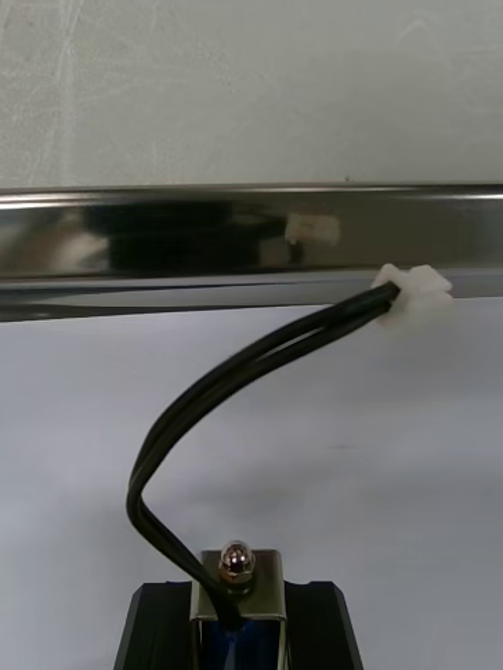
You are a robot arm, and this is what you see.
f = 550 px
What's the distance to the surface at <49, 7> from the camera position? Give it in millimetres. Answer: 89 mm
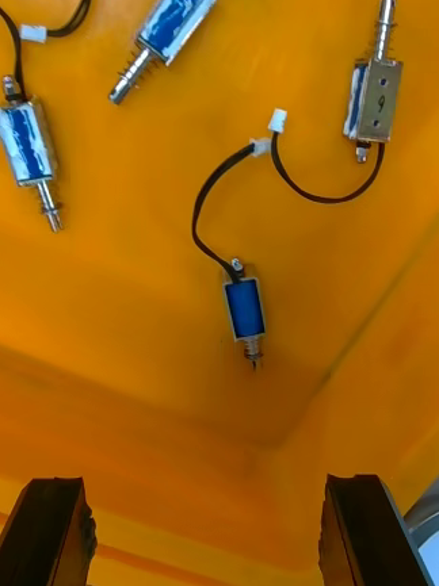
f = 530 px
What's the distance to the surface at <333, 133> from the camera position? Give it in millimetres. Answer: 213 mm
